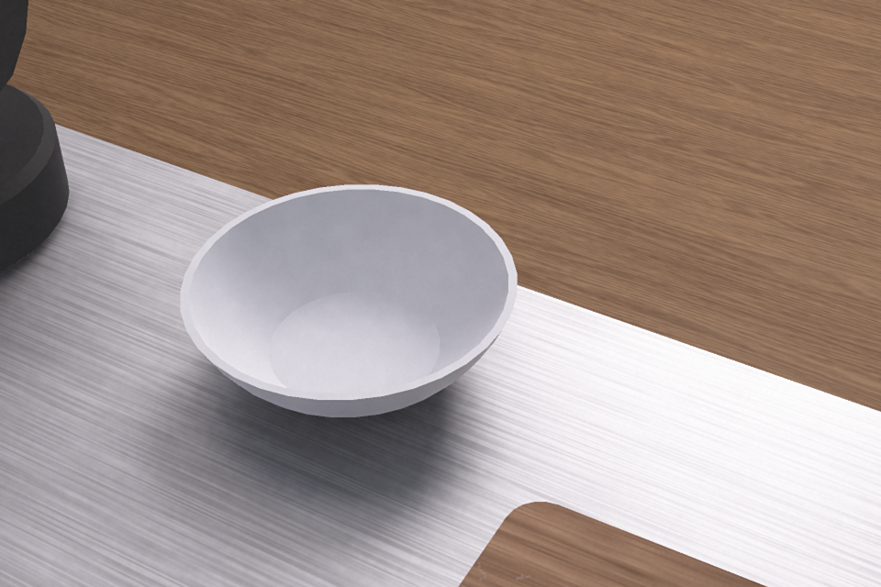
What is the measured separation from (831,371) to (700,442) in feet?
3.563

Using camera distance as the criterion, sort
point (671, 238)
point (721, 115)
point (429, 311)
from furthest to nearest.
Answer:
1. point (721, 115)
2. point (671, 238)
3. point (429, 311)

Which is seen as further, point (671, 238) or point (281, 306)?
point (671, 238)

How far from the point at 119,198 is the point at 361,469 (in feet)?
0.601

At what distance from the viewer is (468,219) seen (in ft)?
1.701

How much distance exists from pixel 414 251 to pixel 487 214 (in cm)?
120.8

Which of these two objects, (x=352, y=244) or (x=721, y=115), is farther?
(x=721, y=115)

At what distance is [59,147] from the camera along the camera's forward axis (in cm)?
57.3

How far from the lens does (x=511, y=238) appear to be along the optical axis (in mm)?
1698

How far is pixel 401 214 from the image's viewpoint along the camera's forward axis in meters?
0.533

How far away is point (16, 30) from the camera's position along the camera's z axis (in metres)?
0.540

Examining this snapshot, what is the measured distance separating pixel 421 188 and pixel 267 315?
4.157 ft

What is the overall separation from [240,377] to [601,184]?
1.352 m

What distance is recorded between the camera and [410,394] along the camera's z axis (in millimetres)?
456

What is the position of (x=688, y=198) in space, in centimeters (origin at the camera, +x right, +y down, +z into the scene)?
(29.8, -11.4, 175.0)

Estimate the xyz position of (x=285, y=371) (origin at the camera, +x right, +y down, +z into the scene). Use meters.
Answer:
(-0.053, 0.027, 0.502)

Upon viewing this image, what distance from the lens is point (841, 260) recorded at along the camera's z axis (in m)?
1.653

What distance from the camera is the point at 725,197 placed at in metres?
1.749

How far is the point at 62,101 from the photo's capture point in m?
1.952

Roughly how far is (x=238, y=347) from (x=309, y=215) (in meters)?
0.061

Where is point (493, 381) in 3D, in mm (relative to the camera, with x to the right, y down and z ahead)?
(18, 30, 501)

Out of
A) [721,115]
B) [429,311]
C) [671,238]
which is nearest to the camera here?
[429,311]

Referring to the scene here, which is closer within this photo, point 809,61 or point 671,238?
point 671,238
